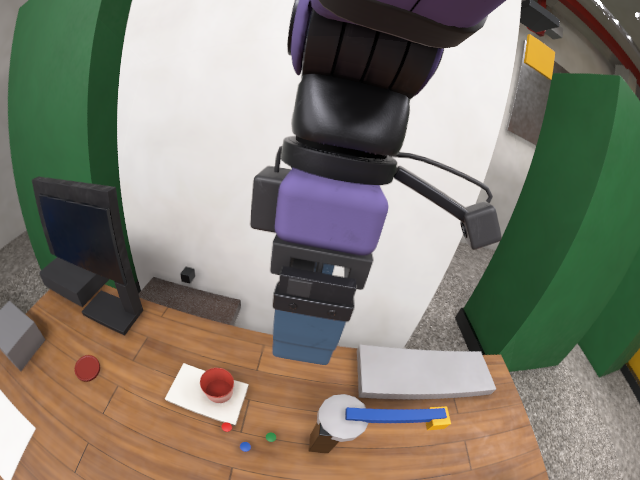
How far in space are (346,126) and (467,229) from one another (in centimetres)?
9.5

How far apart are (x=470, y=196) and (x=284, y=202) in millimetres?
994

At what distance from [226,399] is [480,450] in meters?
0.742

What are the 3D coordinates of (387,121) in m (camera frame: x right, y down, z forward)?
(0.033, -0.058, 0.116)

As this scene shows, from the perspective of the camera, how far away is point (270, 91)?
2.514ft

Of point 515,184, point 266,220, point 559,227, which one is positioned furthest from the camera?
point 515,184

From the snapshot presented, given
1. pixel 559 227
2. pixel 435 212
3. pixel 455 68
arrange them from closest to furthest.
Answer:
pixel 455 68 < pixel 435 212 < pixel 559 227

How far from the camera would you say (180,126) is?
2.715 ft

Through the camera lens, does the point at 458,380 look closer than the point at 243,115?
Yes

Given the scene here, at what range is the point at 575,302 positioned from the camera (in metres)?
1.200

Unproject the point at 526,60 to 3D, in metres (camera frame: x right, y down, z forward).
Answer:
(1.020, -0.886, 0.771)

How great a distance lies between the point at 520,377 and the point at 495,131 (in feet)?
6.613

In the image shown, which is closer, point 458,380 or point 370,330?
point 458,380

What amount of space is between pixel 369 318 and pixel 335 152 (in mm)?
1194

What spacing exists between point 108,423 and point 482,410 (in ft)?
3.599

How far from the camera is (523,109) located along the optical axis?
2594 millimetres

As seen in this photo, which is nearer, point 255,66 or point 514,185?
point 255,66

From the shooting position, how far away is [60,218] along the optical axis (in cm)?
53.2

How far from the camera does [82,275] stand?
2.272ft

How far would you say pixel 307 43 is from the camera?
9.4 centimetres

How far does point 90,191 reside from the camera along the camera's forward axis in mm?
500

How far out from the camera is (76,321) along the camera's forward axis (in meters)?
0.591

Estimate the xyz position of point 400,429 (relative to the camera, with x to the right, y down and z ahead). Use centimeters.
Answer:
(22.2, 52.2, 56.0)
